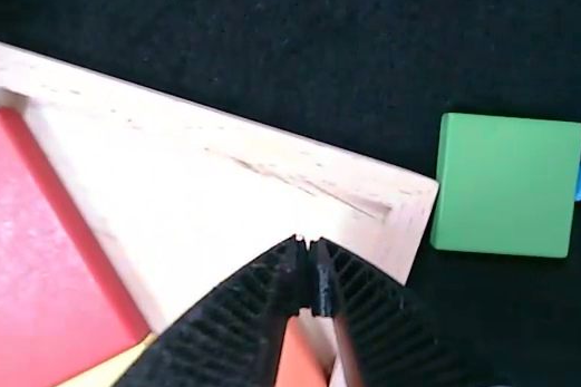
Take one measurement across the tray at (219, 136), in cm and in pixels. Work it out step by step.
Real size ≈ 6.3 cm
Edges: (150, 327), (217, 112)
Apparent size = √((217 - 150)² + (327 - 112)²) = 225 px
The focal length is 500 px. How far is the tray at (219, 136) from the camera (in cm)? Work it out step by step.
Distance from the camera = focal length · real size / apparent size = 500 · 6.3 / 225 = 14.0 cm
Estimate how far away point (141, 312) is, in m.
0.140
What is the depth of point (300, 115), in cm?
13.6
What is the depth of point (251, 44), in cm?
13.4
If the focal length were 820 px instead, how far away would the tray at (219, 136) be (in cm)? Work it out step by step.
Distance from the camera = focal length · real size / apparent size = 820 · 6.3 / 225 = 23.0 cm
